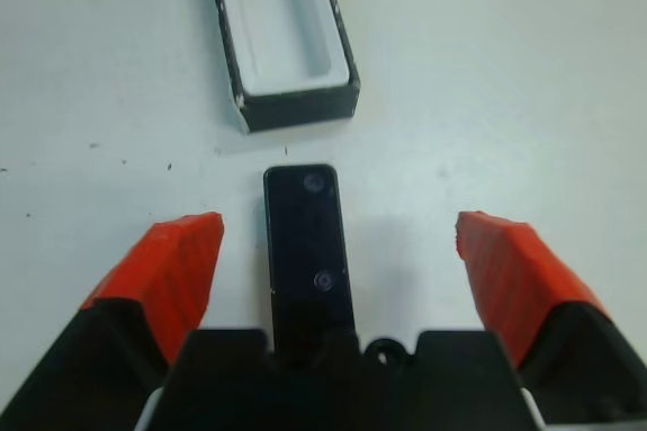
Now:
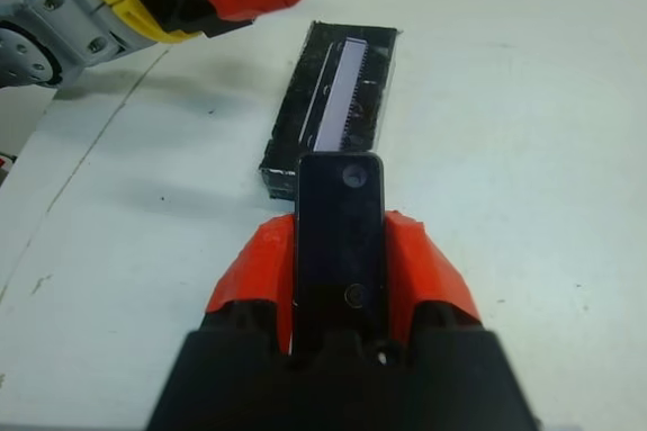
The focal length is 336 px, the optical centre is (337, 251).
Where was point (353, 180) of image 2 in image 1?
moved
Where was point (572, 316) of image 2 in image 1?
out of view
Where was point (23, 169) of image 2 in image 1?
out of view
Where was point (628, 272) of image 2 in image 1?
out of view
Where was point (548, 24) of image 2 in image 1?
out of view
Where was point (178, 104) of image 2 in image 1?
out of view
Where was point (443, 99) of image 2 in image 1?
out of view
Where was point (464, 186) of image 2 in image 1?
out of view
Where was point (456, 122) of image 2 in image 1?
out of view
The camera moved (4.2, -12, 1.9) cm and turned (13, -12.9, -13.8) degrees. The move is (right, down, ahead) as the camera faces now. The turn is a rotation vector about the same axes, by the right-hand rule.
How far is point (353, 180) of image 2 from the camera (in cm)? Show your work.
In image 1: it moved, so can't triangulate
Depth by eye: about 11.3 cm
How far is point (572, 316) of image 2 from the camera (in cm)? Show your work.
In image 1: out of view, so can't triangulate
Depth by eye: about 16.3 cm
